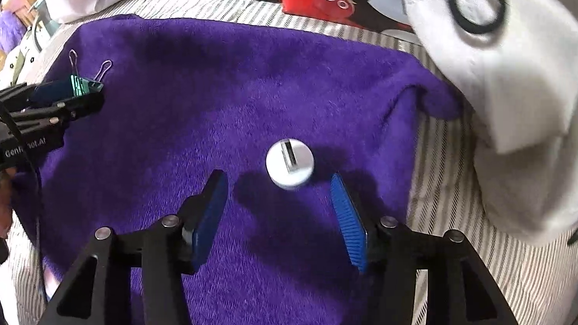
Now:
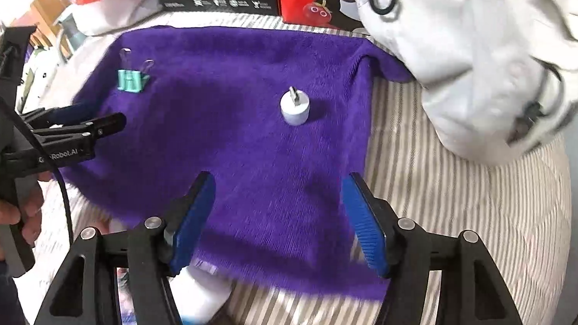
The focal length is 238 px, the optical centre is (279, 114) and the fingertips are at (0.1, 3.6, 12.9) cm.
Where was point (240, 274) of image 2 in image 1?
out of view
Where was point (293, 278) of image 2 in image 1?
out of view
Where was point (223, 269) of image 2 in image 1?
out of view
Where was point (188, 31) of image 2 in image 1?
[150, 25]
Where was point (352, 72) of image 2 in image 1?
[388, 110]
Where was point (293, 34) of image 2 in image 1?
[297, 36]
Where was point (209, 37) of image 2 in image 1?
[175, 34]
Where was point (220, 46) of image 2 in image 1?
[192, 48]
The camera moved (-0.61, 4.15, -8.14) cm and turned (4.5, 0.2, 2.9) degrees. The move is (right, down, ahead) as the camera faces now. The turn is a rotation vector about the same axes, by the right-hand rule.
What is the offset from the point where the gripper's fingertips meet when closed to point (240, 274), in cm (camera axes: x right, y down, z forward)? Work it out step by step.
In image 1: out of view, so can't triangulate
Depth by eye ~ 11.9 cm
Right of the camera ~ -2.4 cm
Down from the camera ~ 9.7 cm
From the fingertips = (right, down, depth) - fingertips = (-2.4, 9.7, 11.9) - (0.1, 3.6, 12.9) = (-2.5, 6.1, -1.0) cm
Between the fingers? no
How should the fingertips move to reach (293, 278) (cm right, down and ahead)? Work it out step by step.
In image 1: out of view, so can't triangulate
Depth by eye ~ 11.5 cm
Right of the camera ~ 0.8 cm
Down from the camera ~ 9.6 cm
From the fingertips = (right, down, depth) - fingertips = (0.8, 9.6, 11.5) - (0.1, 3.6, 12.9) = (0.7, 6.0, -1.4) cm
Between the fingers? no
